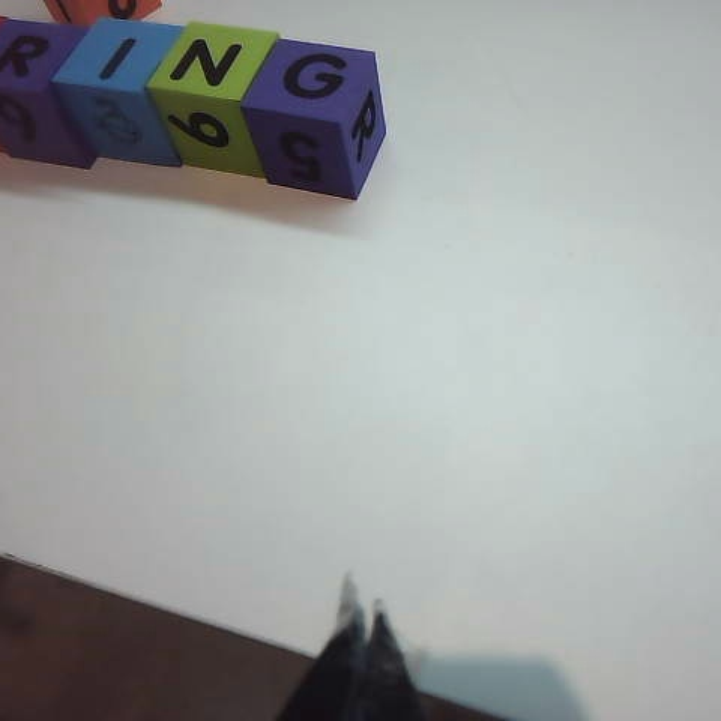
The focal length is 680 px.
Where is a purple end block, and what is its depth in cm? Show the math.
Pixel: (311, 101)
Edges: (304, 188), (323, 45)
Size in the image = √((323 - 304)² + (188 - 45)²) = 144 px
Physical size ≈ 6.8 cm
Depth = focal length · physical size / size in the image = 680 · 6.8 / 144 = 32.1 cm
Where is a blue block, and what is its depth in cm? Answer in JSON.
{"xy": [101, 81], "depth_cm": 33.0}
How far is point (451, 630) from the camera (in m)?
0.247
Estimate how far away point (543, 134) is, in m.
0.368
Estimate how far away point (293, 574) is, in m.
0.260
